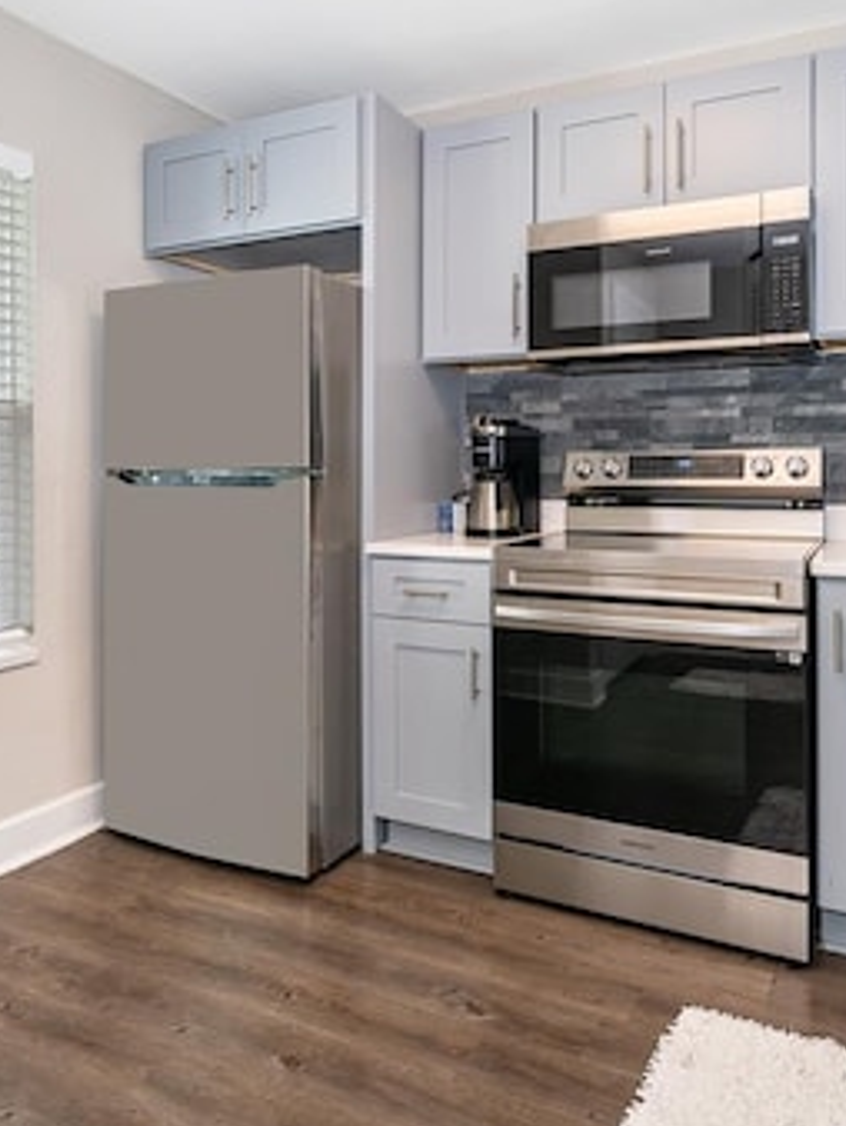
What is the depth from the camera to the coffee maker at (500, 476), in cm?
287.9
